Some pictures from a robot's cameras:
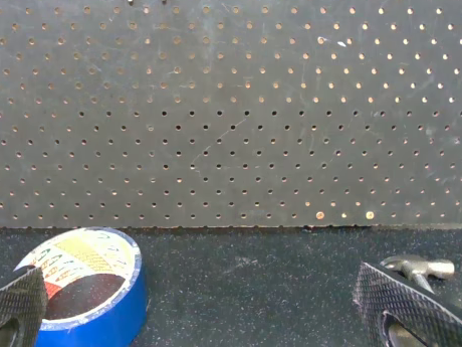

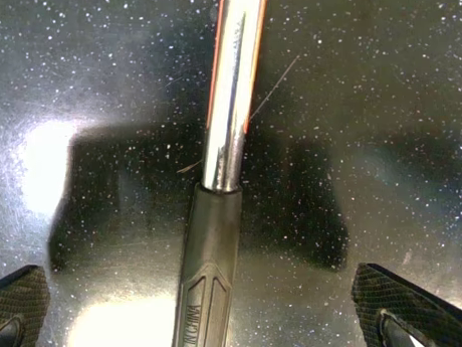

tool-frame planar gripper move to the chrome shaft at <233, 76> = 8 mm right; 55 mm up
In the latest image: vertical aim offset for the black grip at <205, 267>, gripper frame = 5 mm up
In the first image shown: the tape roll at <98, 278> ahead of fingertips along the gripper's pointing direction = 123 mm
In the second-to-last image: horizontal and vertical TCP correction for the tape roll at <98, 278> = 89 mm left; 136 mm down
